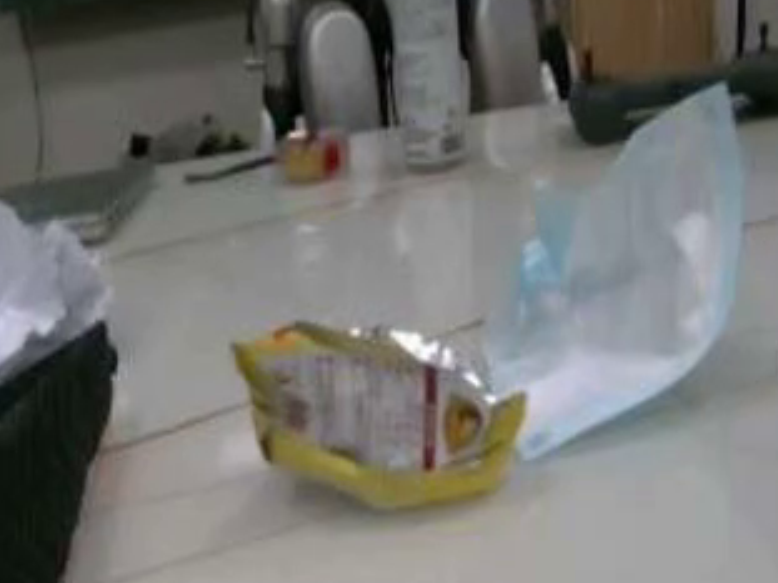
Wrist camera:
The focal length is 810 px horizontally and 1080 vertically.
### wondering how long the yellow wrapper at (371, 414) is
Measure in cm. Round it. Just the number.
10

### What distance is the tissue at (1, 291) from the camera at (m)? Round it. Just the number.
0.47

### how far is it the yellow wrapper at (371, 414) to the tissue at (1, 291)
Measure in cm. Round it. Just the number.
28

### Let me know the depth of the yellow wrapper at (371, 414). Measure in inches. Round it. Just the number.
12

